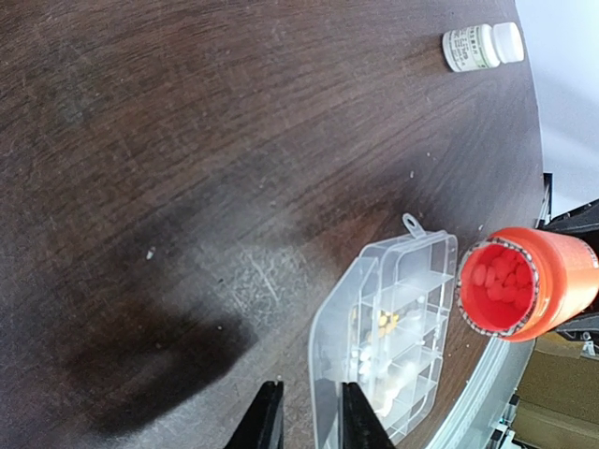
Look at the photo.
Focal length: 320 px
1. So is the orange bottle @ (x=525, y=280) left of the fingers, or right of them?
Pretty sure it's right.
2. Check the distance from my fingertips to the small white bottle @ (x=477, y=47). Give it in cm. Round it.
Around 21 cm to the small white bottle @ (x=477, y=47).
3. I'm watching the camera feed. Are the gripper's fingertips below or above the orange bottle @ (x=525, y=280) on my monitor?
In the picture, the gripper's fingertips are below the orange bottle @ (x=525, y=280).
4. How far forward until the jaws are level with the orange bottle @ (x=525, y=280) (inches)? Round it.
Roughly 1 in.
